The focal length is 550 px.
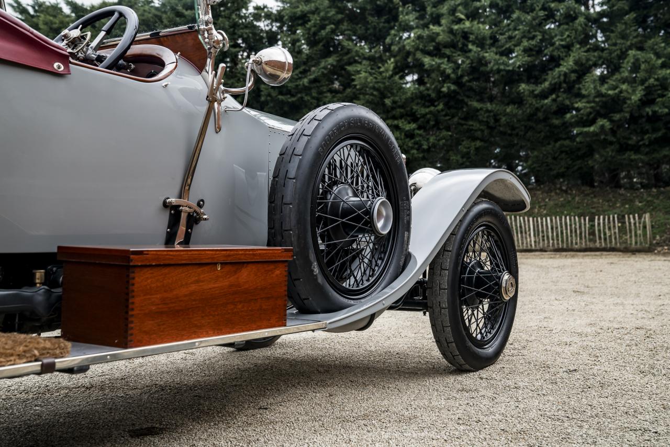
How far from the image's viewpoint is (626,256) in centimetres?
1230

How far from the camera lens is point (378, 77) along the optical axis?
1867 cm

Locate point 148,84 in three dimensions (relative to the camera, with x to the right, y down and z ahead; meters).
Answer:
(-0.64, -0.48, 1.91)

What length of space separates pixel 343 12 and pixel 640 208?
1311 centimetres

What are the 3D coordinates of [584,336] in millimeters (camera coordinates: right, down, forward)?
(1776, 803, 3947)

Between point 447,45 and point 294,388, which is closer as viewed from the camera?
point 294,388

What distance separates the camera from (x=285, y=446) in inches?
74.3

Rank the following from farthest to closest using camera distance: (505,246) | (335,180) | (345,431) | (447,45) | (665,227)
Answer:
(447,45), (665,227), (505,246), (335,180), (345,431)

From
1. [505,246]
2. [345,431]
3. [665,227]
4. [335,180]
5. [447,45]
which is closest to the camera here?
[345,431]

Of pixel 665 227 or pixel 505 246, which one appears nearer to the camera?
pixel 505 246

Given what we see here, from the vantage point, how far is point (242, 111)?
237cm

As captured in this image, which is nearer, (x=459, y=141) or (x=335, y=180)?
(x=335, y=180)

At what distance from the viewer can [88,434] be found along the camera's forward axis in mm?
2027

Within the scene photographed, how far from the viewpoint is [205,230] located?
7.10ft

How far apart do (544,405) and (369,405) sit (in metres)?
0.74

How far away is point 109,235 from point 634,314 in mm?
4577

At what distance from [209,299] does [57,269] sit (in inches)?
20.2

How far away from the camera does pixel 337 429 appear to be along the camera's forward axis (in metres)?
2.05

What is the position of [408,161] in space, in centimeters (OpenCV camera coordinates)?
(260, -219, 1975)

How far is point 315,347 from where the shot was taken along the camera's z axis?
12.4 ft

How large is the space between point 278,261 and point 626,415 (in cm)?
152

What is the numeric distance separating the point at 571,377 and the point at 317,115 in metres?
1.85

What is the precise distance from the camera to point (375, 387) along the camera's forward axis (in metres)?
2.68
